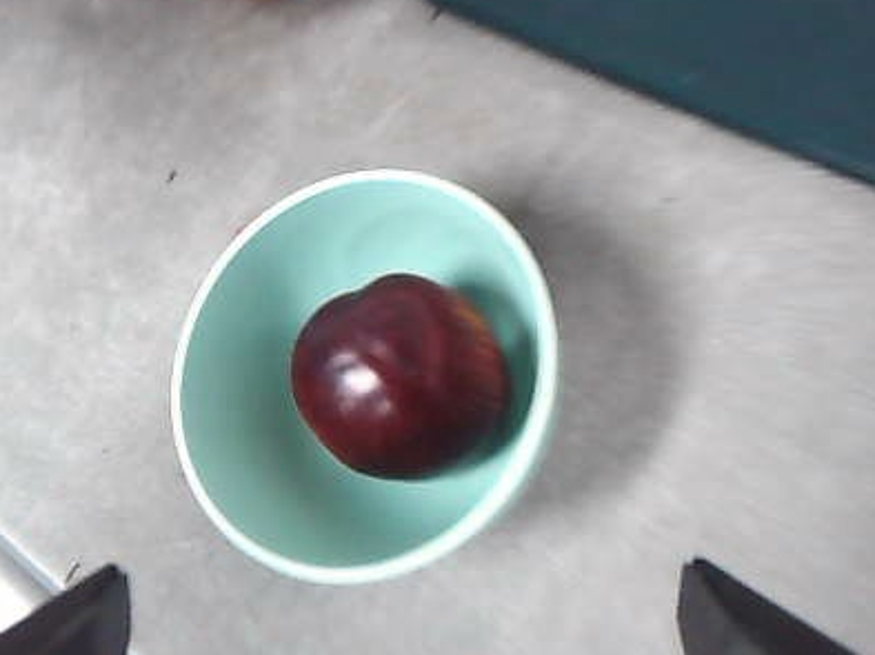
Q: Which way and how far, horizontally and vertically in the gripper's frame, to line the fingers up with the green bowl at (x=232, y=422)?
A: left 53 millimeters, down 58 millimeters
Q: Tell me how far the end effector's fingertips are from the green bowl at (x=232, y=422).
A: 191 millimeters
